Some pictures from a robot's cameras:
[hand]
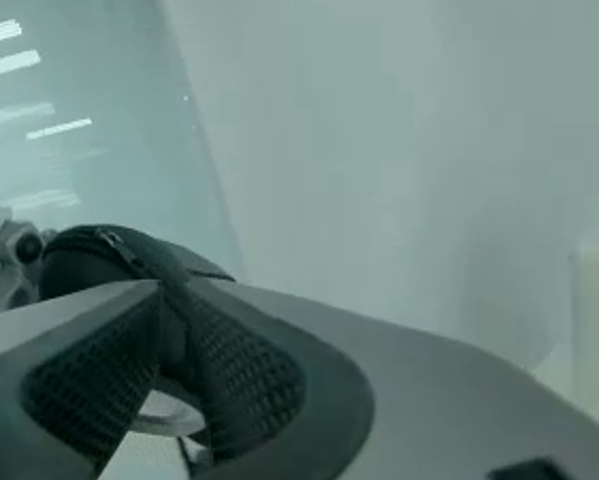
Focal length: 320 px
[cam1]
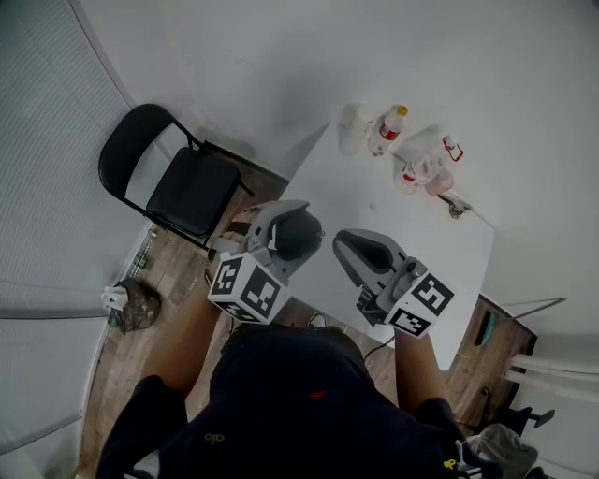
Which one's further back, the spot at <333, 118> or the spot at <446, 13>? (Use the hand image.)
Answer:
the spot at <333, 118>
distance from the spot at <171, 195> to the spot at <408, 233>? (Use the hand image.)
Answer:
0.729 m
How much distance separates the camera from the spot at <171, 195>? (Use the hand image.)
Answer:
1.039 m
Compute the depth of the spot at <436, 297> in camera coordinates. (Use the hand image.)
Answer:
0.738 m
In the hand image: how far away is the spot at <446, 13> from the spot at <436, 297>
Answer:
0.537 m
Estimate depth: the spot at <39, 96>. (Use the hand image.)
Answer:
0.800 m
